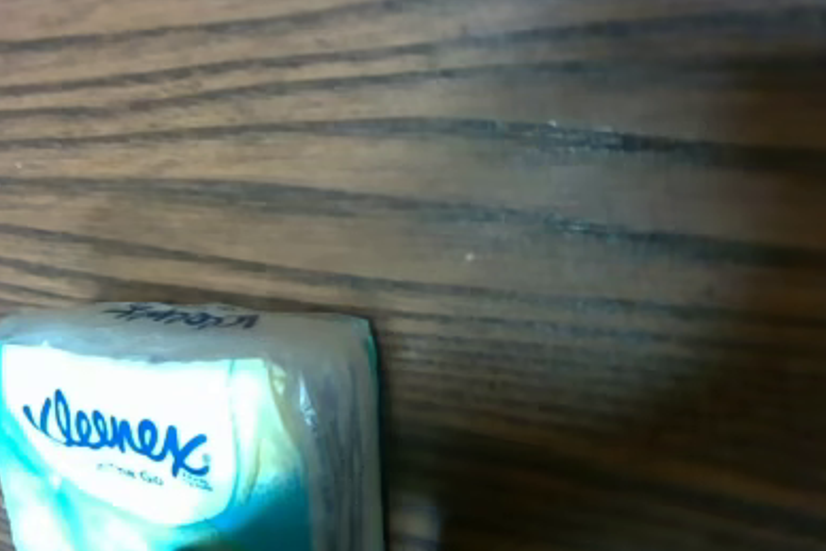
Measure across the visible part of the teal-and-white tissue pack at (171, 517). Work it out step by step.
True size ≈ 5.7 cm
Endpoints: (12, 525), (380, 508)
Size in pixels = √((380 − 12)² + (525 − 508)²) = 368 px
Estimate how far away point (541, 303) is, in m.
0.08
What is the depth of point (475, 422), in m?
0.09
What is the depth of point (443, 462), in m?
0.09
